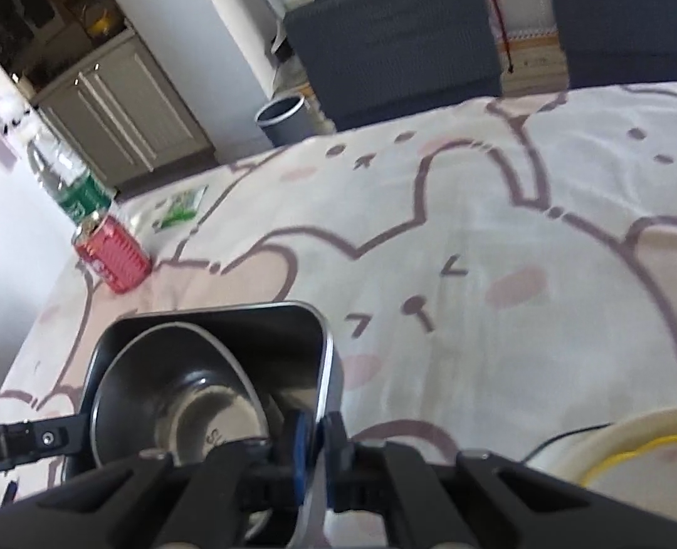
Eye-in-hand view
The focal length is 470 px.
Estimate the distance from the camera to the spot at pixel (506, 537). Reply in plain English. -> Maybe 5.9 centimetres.
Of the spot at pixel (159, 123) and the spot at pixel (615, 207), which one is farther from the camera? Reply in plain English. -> Farther: the spot at pixel (159, 123)
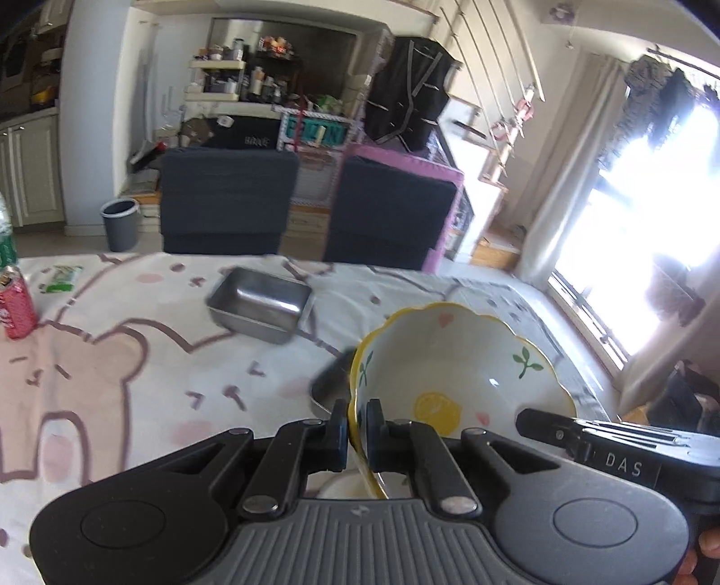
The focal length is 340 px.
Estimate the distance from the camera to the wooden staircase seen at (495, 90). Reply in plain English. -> Maybe 163.4 centimetres.
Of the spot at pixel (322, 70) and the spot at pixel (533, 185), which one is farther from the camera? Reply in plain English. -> Farther: the spot at pixel (533, 185)
